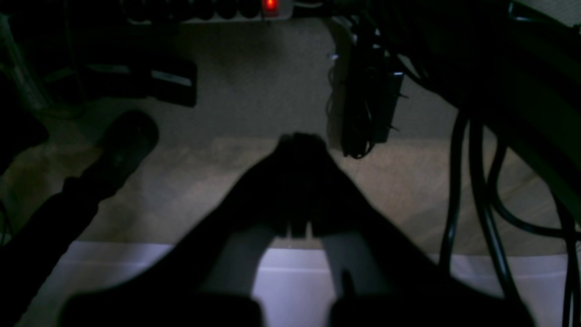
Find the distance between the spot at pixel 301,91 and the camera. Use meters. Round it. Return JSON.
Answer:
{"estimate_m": 0.27}
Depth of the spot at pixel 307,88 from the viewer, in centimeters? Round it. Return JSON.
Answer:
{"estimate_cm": 27}
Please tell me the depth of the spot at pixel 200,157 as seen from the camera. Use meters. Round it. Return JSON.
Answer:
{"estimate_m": 0.33}
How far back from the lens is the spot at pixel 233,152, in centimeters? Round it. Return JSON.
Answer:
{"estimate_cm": 32}
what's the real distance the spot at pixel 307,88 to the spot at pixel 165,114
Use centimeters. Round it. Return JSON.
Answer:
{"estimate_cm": 17}
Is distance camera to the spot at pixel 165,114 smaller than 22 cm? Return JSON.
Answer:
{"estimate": false}
